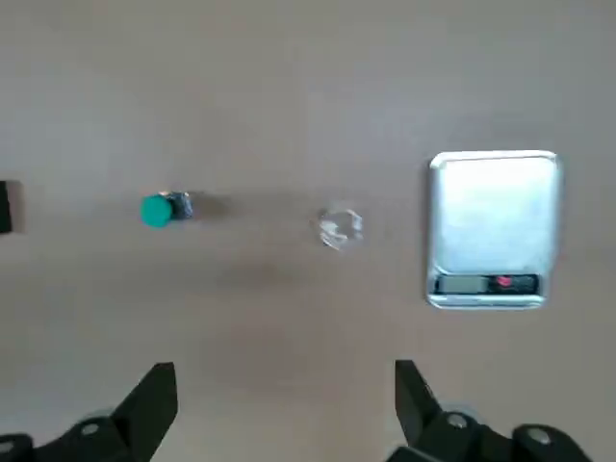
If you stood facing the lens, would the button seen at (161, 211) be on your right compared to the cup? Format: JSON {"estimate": "yes"}
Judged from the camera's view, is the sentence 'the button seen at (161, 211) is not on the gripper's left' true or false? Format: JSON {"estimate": "false"}
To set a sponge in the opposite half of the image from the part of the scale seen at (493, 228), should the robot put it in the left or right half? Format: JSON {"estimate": "left"}
